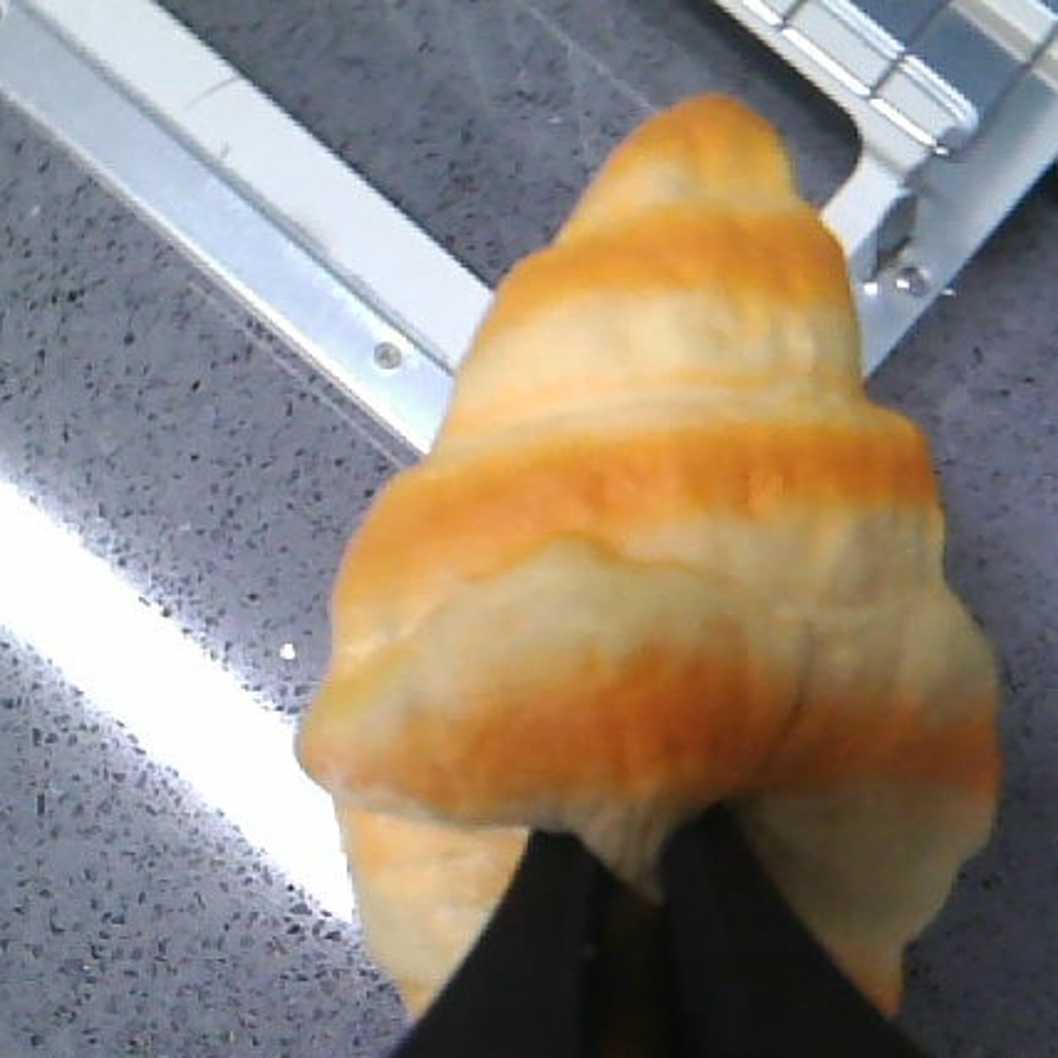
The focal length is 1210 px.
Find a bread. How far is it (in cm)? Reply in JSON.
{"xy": [647, 595], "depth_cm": 10.9}
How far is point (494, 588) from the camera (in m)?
0.11
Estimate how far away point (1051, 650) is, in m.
0.31
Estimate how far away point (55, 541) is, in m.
0.29
